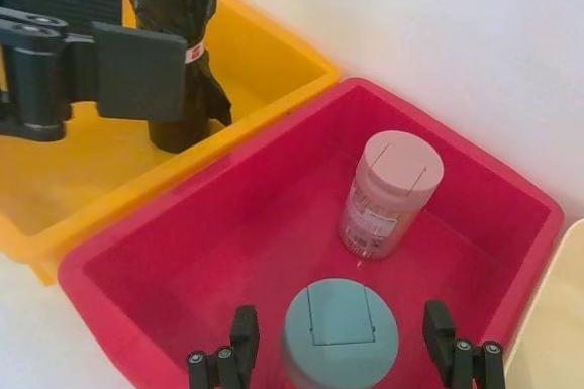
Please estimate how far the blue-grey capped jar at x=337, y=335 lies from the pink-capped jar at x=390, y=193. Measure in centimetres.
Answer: About 9.6 centimetres, straight-line.
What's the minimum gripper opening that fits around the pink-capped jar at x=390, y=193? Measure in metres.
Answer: 0.045 metres, roughly.
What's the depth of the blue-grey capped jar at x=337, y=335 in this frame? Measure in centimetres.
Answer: It's 16.3 centimetres away.
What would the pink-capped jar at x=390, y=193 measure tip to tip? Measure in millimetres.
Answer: I'd guess 88 millimetres.
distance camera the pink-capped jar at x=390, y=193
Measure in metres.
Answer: That's 0.227 metres.
